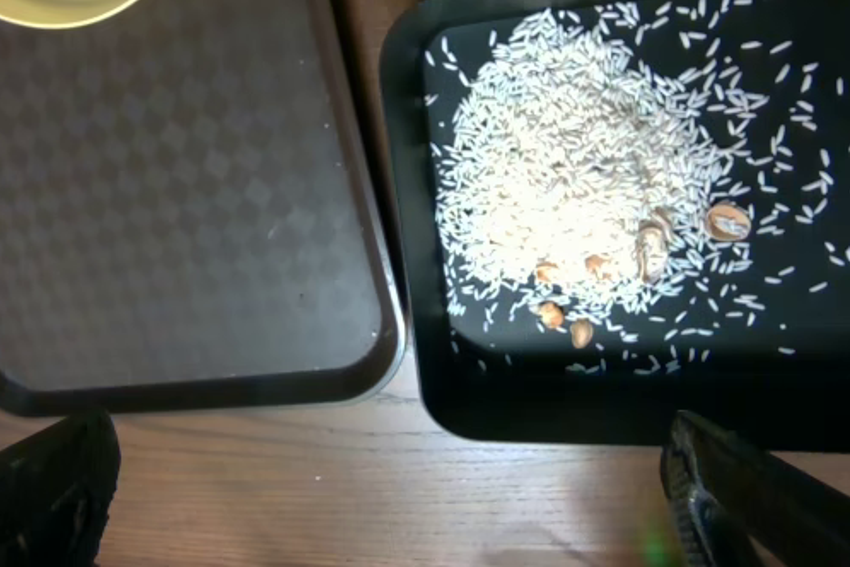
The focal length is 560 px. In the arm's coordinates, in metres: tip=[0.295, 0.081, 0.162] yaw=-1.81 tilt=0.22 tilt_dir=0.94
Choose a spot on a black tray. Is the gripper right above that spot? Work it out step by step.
Black tray: at (837, 398)
Going straight down, the gripper lands at: (459, 208)
Offset right in the picture ≈ 0.169 m
Offset up in the picture ≈ -0.075 m
Picture right, in the arm's axes = (cos(yaw), sin(yaw)) = (cos(-1.81), sin(-1.81)) = (-0.237, -0.972)
Picture up, in the arm's axes = (-sin(yaw), cos(yaw)) = (0.972, -0.237)
Move = offset right * picture right + offset up * picture up = 0.169 * (-0.237, -0.972) + (-0.075) * (0.972, -0.237) = (-0.113, -0.146) m
Goal = tip + move = (0.295, 0.081) + (-0.113, -0.146) = (0.182, -0.065) m
Length of the move = sqrt((-0.113)^2 + (-0.146)^2) = 0.185 m
Lined up (within 0.02 m)? 0.185 >= 0.02, so no
